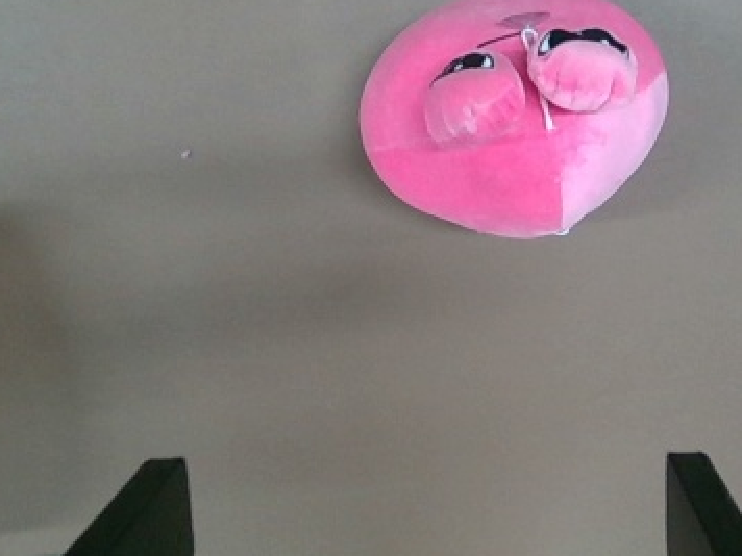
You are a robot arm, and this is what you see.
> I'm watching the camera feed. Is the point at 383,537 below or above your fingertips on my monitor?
Below
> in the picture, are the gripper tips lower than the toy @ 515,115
Yes
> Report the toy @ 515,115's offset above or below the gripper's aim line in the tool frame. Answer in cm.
6.2 cm up
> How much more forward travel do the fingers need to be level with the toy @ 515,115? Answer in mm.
Approx. 233 mm
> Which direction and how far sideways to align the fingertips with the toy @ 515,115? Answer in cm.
2.9 cm to the right
